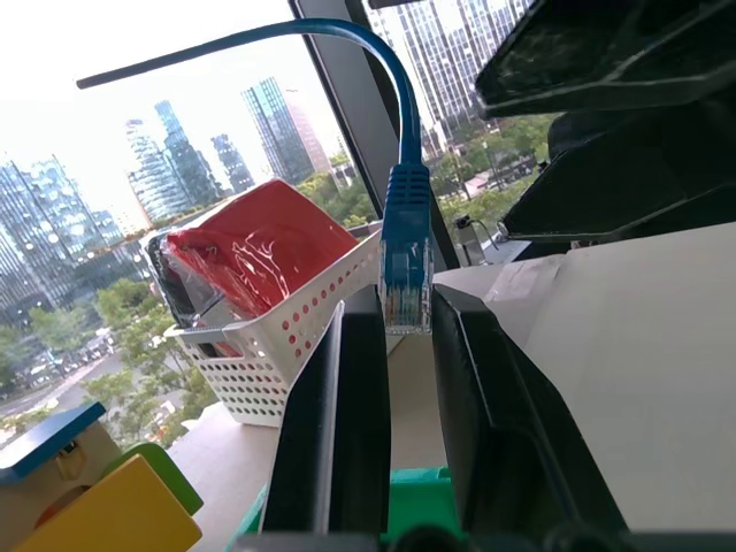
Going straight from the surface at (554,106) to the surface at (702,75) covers 2cm.
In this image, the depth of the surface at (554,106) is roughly 8cm.
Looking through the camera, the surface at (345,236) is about 55cm away.
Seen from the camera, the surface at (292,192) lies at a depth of 56cm.
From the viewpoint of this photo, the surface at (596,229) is 11cm away.
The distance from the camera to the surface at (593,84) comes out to 7cm.
